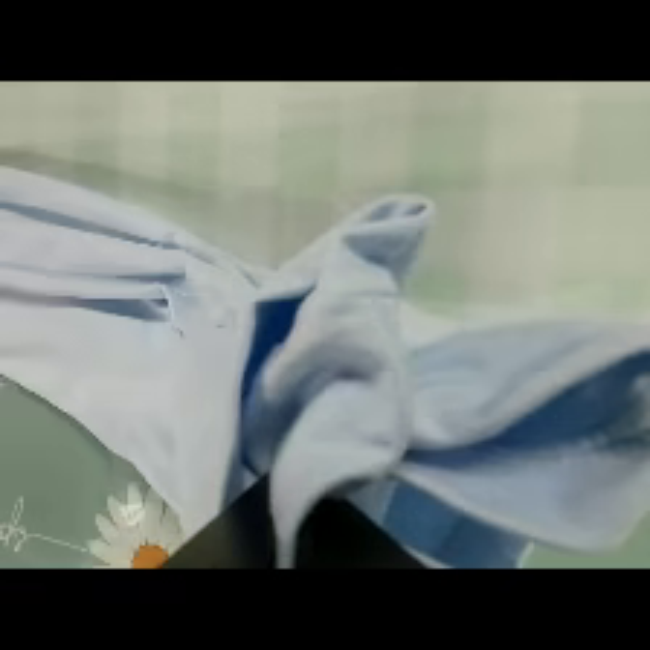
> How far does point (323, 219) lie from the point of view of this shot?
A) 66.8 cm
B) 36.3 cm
B
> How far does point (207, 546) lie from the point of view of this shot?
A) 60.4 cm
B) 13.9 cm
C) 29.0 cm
B
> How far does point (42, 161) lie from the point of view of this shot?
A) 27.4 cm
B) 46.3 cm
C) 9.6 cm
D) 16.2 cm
B
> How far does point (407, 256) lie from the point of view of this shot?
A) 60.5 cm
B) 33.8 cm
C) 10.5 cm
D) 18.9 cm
B
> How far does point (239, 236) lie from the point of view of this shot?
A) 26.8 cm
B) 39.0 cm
B
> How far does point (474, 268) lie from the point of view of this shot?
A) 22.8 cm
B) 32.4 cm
B
